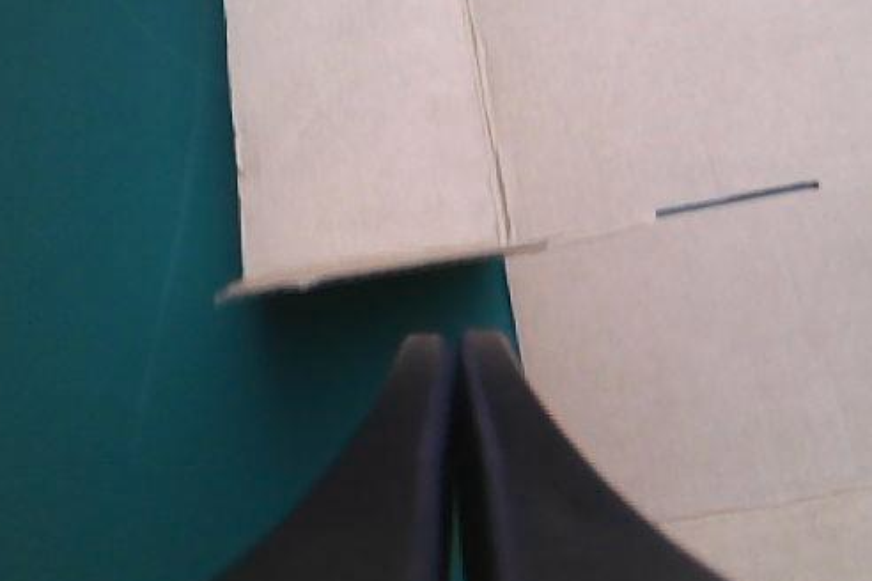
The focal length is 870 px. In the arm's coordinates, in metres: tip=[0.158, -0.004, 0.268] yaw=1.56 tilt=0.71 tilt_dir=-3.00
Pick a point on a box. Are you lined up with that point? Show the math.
Box: pixel (685, 15)
Spot straight below the gripper: (530, 444)
Gap right in the picture ≈ 0.071 m
Gap up in the picture ≈ 0.164 m
Picture right, in the arm's axes = (cos(yaw), sin(yaw)) = (cos(1.56), sin(1.56)) = (0.011, 1.000)
Picture up, in the arm's axes = (-sin(yaw), cos(yaw)) = (-1.000, 0.011)
Move = gap right · picture right + gap up · picture up = 0.071 · (0.011, 1.000) + 0.164 · (-1.000, 0.011) = (-0.163, 0.073) m
Target = tip + move = (0.158, -0.004) + (-0.163, 0.073) = (-0.005, 0.069) m
Distance to move = √((-0.163)² + 0.073²) = 0.179 m
Lined up (within 0.02 m)? 0.179 ≥ 0.02, so no
